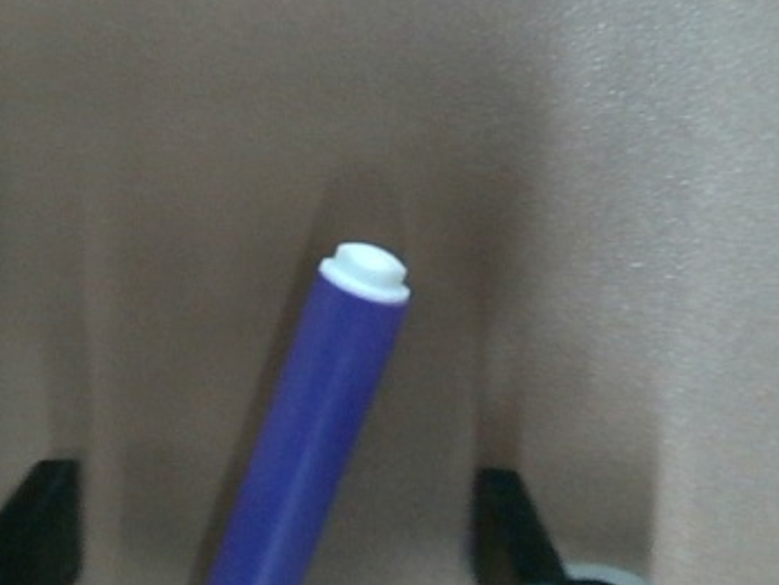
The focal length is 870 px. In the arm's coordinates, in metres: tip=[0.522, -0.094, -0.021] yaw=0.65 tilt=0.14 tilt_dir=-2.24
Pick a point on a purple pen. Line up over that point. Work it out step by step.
Purple pen: at (303, 490)
Where the gripper would land: (275, 500)
Offset right in the picture ≈ 0.009 m
Offset up in the picture ≈ 0.016 m
Picture right, in the arm's axes = (cos(yaw), sin(yaw)) = (cos(0.65), sin(0.65)) = (0.796, 0.605)
Picture up, in the arm's axes = (-sin(yaw), cos(yaw)) = (-0.605, 0.796)
Move = offset right * picture right + offset up * picture up = 0.009 * (0.796, 0.605) + 0.016 * (-0.605, 0.796) = (-0.003, 0.018) m
New position = tip + move = (0.522, -0.094) + (-0.003, 0.018) = (0.519, -0.076) m
Distance to move = sqrt((-0.003)^2 + 0.018^2) = 0.018 m
Lined up before the move (within 0.02 m)? 0.018 < 0.02, so yes
